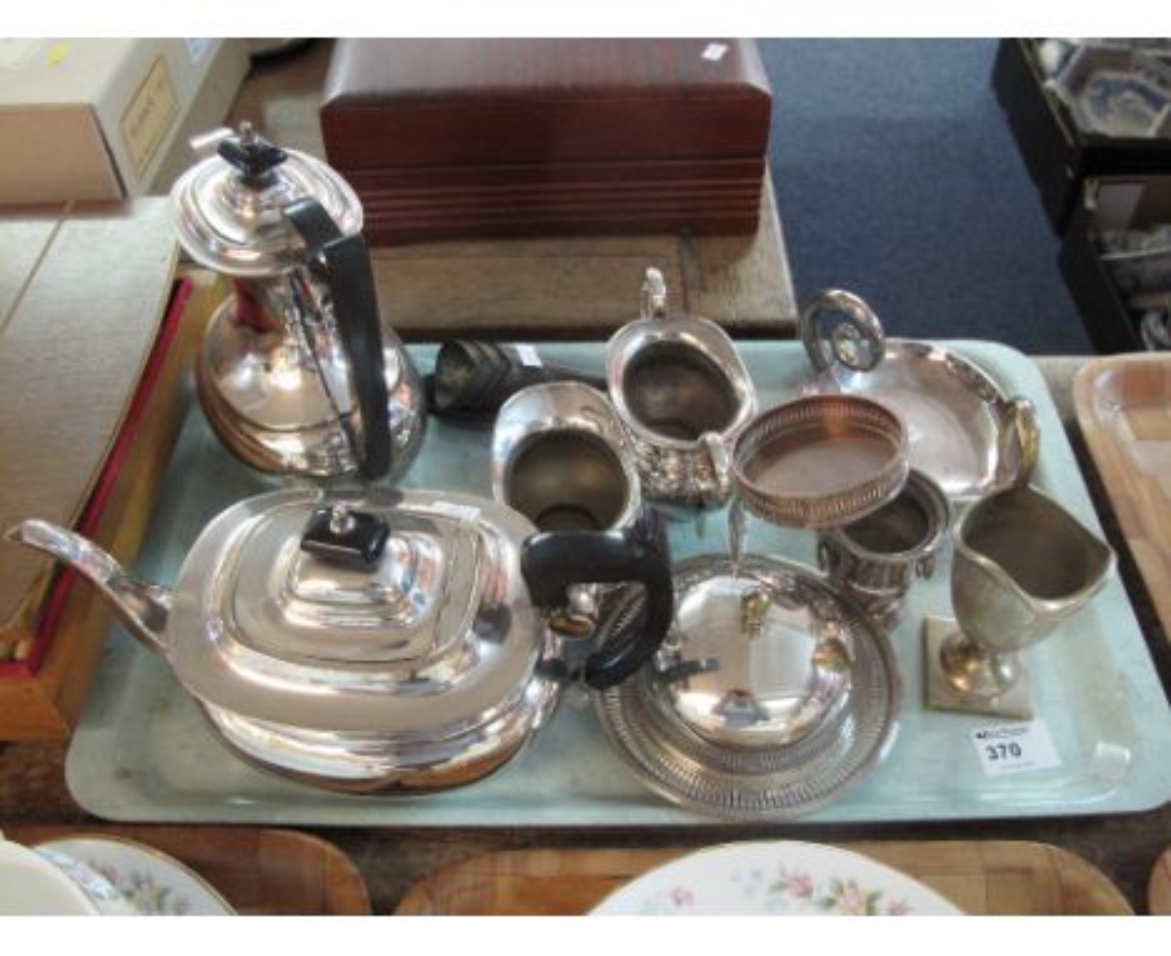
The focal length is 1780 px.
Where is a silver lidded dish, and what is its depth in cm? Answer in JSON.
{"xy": [754, 694], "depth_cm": 89.9}
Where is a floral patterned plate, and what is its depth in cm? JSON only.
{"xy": [774, 884], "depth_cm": 84.5}
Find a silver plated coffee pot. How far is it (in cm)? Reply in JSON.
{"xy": [294, 316], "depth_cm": 94.7}
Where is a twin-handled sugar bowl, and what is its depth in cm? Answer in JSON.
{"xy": [679, 401], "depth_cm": 102.5}
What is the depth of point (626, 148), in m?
1.210
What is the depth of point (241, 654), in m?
0.843
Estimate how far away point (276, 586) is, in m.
0.852
